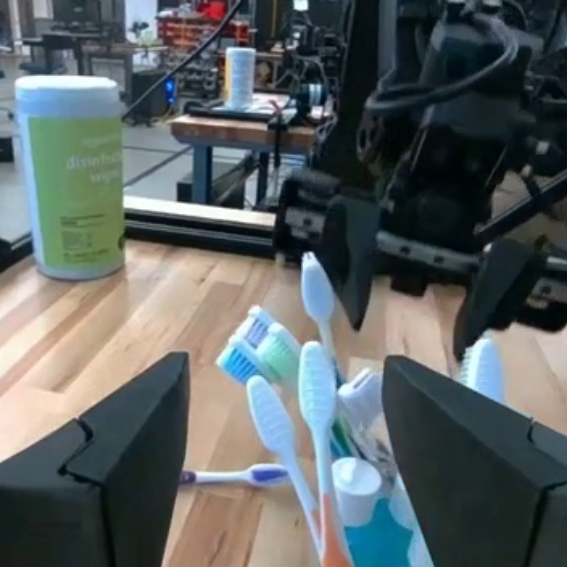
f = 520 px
gripper pushed 8.5 centimetres where it points... still short of the purple toothbrush at (263, 475)? (yes/no)
yes

Compute the depth of the white toothbrush at (271, 418) in camera coordinates. In centimeters, please. Just the number.
20.1

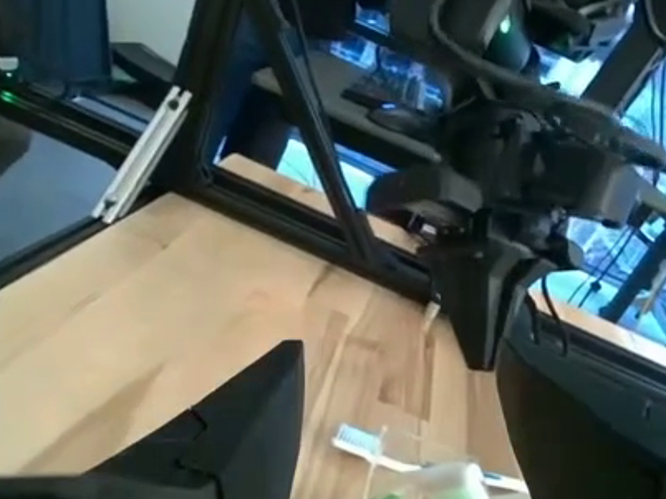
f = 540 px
gripper pushed 31 centimetres where it points... still short of the toothbrush at (353, 440)? (yes/no)
no

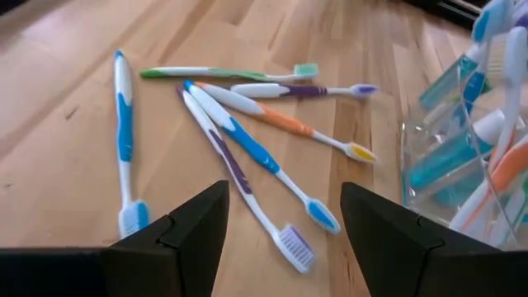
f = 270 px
gripper pushed 10 centimetres where it points... still short of the purple-and-white toothbrush at (252, 90)? (yes/no)
yes

